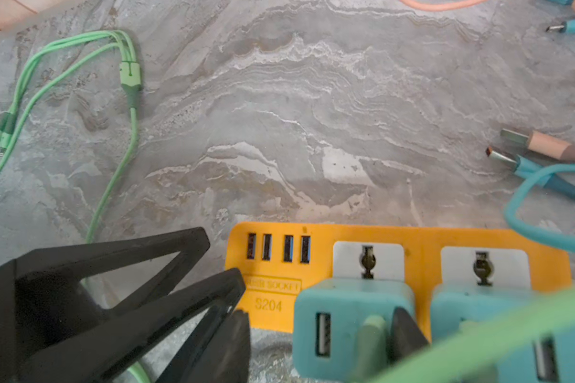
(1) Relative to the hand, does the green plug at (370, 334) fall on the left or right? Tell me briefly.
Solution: From what I can see, right.
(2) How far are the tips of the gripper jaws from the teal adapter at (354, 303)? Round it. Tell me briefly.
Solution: The fingertips are 1 centimetre from the teal adapter at (354, 303).
